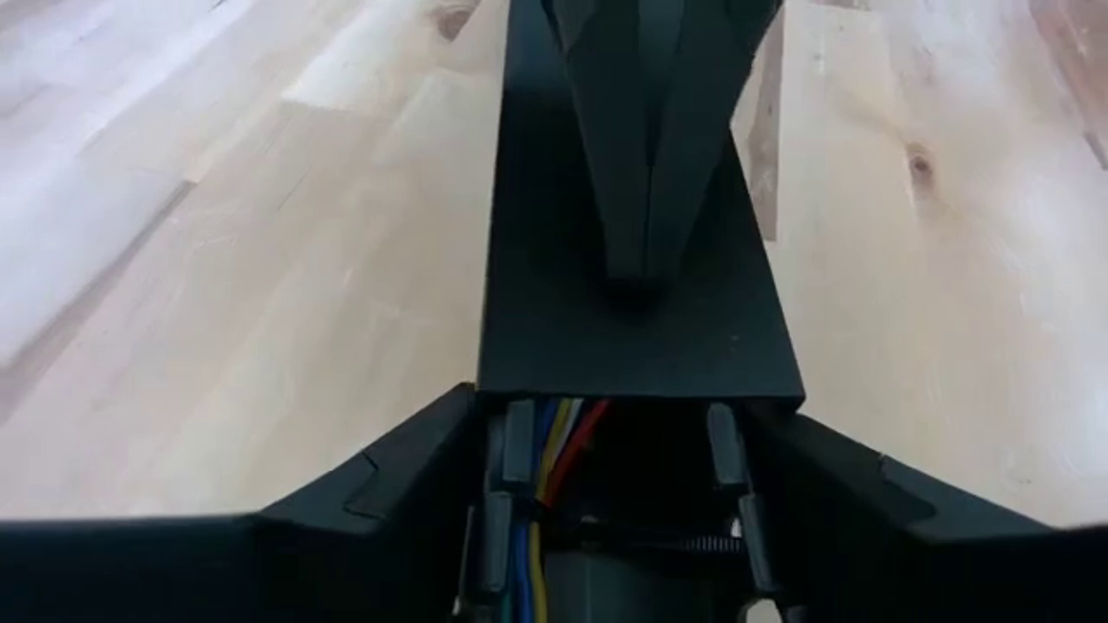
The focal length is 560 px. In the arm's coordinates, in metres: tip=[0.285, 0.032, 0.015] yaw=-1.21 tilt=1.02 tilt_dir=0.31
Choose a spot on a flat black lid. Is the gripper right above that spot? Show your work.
Flat black lid: at (632, 329)
Spot straight below the gripper: (610, 414)
Error right in the image ~ 0.000 m
Error up in the image ~ 0.004 m
Image right, in the arm's axes = (cos(yaw), sin(yaw)) = (cos(-1.21), sin(-1.21)) = (0.353, -0.936)
Image up, in the arm's axes = (-sin(yaw), cos(yaw)) = (0.936, 0.353)
Move = error right * image right + error up * image up = 0.000 * (0.353, -0.936) + 0.004 * (0.936, 0.353) = (0.004, 0.001) m
New position = tip + move = (0.285, 0.032) + (0.004, 0.001) = (0.289, 0.033) m
Distance to move = sqrt(0.004**2 + 0.001**2) = 0.004 m
Lined up (within 0.02 m)? 0.004 < 0.02, so yes
